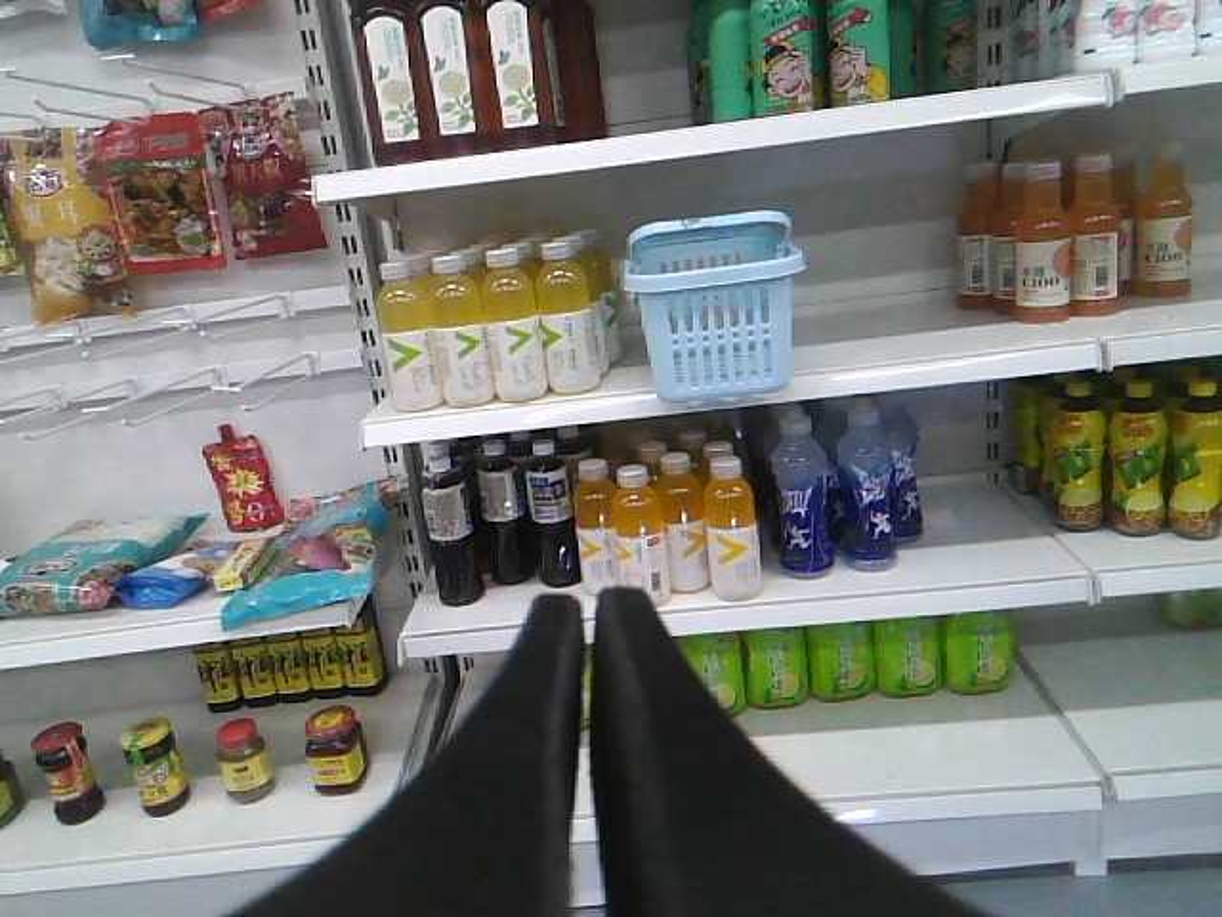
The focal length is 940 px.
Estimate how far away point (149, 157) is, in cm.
134.5
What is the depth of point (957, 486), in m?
1.48
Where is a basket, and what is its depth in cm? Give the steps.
Position in the image: (711, 312)
Edges: (640, 316), (792, 300)
Size in the image = √((792 − 640)² + (316 − 300)²) = 153 px
True size ≈ 16.4 cm
Distance = focal length × true size / size in the image = 940 × 16.4 / 153 = 100.8 cm
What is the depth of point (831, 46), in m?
1.07
